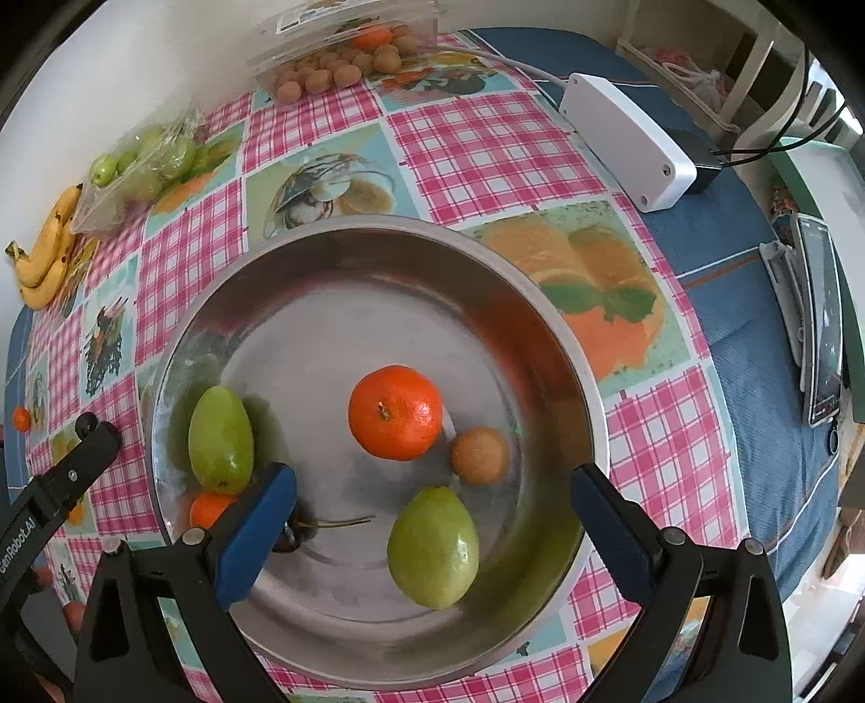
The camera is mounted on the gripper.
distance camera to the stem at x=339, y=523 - 150 millimetres
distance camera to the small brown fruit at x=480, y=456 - 132 millimetres
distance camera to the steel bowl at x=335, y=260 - 158 millimetres
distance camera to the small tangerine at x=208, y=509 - 127 millimetres
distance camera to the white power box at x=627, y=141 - 147 millimetres
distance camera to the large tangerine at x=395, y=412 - 124 millimetres
